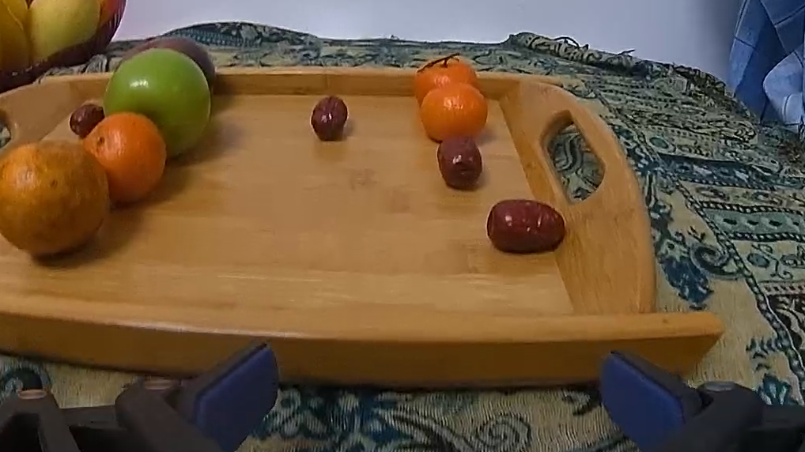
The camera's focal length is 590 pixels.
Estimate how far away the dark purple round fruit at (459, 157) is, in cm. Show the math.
True size ≈ 2.5 cm
Endpoints: (459, 137), (459, 189)
Apparent size = 189 − 137 = 52 px
Distance from the camera = focal length × true size / apparent size = 590 × 2.5 / 52 = 28.4 cm
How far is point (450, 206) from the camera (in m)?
0.265
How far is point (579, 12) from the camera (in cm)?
71.0
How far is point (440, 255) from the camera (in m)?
0.232
